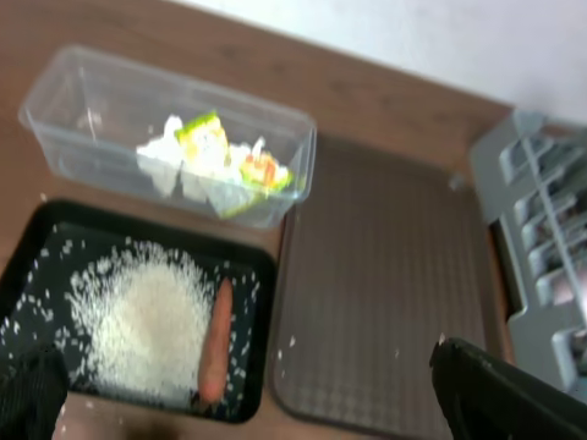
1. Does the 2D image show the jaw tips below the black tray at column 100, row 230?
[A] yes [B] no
A
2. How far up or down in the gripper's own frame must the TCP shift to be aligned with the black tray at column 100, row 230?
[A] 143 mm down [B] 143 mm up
A
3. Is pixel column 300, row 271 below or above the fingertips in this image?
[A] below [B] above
B
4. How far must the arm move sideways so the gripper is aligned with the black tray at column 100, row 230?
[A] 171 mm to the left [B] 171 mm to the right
A
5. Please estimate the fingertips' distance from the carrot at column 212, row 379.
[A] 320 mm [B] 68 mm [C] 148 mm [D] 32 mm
A
